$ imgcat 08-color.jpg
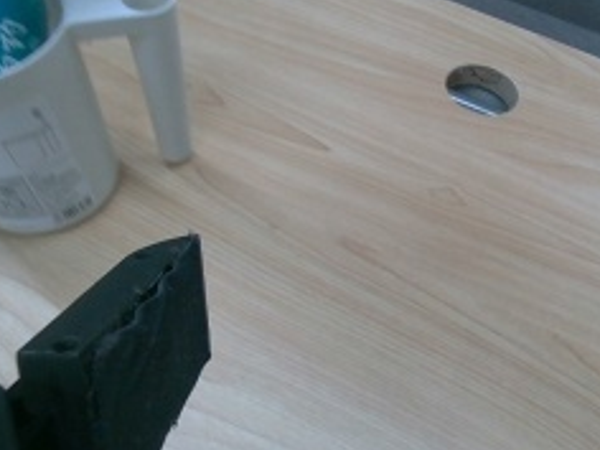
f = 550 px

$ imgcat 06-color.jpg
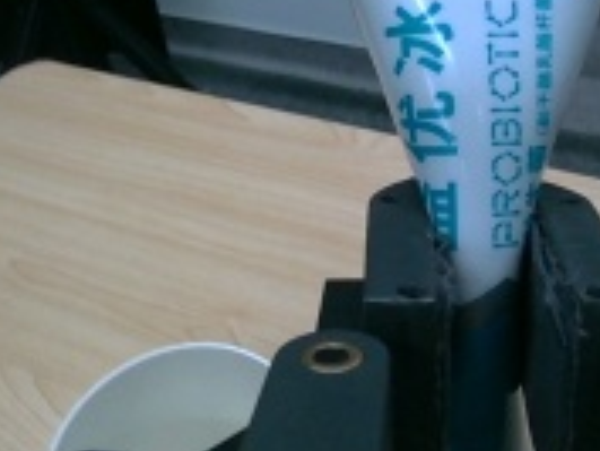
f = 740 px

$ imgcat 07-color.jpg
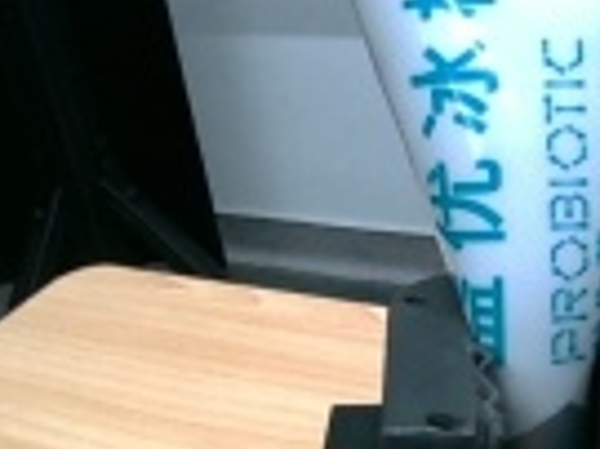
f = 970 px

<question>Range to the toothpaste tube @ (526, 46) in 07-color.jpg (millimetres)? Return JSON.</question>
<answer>{"result_mm": 78}</answer>
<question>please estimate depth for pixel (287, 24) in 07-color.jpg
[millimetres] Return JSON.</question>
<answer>{"result_mm": 1535}</answer>
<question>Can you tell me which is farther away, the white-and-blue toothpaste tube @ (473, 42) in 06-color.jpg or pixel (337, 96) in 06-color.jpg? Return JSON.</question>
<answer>{"result": "pixel (337, 96) in 06-color.jpg"}</answer>
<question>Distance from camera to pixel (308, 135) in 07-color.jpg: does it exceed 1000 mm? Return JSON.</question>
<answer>{"result": true}</answer>
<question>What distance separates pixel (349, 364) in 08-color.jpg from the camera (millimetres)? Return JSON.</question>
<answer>{"result_mm": 248}</answer>
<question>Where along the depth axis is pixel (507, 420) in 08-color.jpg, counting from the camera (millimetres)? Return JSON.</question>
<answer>{"result_mm": 233}</answer>
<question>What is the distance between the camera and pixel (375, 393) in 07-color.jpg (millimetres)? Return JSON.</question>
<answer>{"result_mm": 413}</answer>
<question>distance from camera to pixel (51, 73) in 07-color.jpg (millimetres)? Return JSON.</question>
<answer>{"result_mm": 1382}</answer>
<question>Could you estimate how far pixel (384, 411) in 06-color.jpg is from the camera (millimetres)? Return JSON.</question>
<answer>{"result_mm": 63}</answer>
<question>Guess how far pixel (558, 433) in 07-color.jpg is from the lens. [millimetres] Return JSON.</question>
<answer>{"result_mm": 88}</answer>
